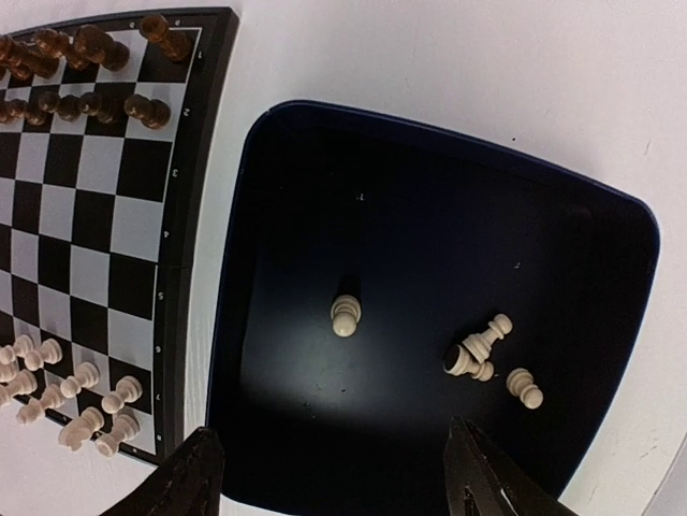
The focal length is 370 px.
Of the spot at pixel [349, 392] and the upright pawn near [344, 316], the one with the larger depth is the spot at pixel [349, 392].
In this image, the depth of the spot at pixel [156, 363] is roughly 7.4 in.
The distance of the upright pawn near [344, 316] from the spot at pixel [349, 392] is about 2.3 in.
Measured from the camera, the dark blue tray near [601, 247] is 6.3 in away.
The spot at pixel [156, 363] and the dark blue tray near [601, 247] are 10.0 in apart.
